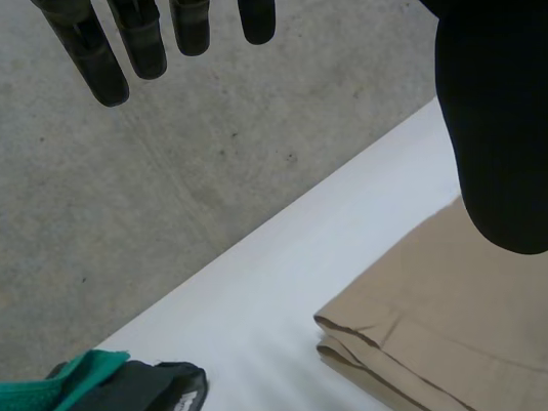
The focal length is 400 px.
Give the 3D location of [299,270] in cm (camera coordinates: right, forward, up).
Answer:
(3.0, 48.1, -7.7)

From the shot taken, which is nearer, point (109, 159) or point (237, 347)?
point (237, 347)

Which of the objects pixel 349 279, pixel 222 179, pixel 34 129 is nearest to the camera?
pixel 349 279

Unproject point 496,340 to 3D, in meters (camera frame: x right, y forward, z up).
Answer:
(0.137, 0.250, -0.084)

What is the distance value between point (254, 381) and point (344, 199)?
1.136 feet

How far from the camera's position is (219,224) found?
0.725 m

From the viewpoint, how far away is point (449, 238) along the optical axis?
0.363 metres

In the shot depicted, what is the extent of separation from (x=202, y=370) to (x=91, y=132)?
1.445 feet

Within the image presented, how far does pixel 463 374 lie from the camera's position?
24.0 centimetres

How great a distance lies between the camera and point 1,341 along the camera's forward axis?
59.7 centimetres

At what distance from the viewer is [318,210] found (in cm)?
63.9

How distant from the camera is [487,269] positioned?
30.7cm

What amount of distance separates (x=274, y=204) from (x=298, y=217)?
4.44 inches

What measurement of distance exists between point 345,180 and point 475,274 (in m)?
0.407

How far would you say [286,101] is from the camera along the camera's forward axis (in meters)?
0.769

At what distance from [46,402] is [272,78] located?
61.3 centimetres

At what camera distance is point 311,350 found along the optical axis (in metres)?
0.335

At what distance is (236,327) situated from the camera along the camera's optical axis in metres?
0.440

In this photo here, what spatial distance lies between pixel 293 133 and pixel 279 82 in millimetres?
101

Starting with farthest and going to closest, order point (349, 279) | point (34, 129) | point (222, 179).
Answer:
point (222, 179)
point (34, 129)
point (349, 279)

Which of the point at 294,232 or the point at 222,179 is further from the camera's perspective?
the point at 222,179

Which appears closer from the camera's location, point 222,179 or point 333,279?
point 333,279

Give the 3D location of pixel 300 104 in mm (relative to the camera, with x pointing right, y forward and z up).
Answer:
(52, 781, 198)
